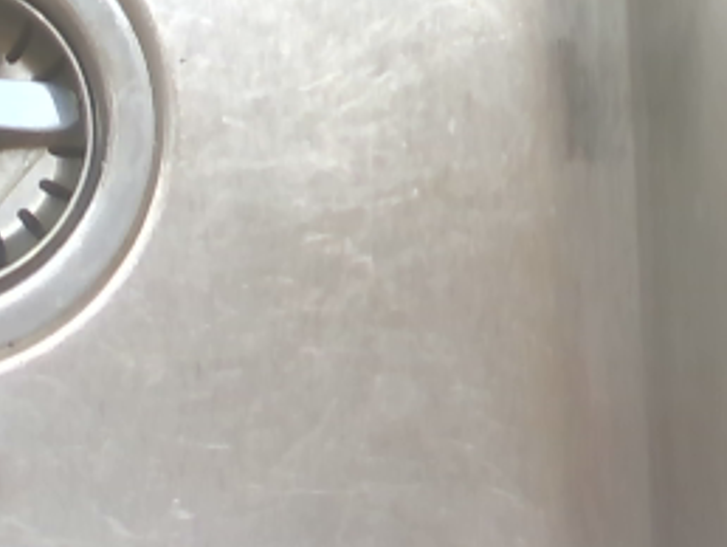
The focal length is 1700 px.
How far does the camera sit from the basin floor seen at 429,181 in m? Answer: 0.395
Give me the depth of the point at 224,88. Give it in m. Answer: 0.394
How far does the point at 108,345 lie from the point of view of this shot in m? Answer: 0.395
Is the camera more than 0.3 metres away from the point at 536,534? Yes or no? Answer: Yes.
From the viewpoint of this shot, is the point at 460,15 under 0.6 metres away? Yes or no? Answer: Yes.
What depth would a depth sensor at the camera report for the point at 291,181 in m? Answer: 0.394
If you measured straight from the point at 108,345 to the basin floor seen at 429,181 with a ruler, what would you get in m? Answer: 0.083
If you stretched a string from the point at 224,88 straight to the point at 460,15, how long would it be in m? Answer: 0.058
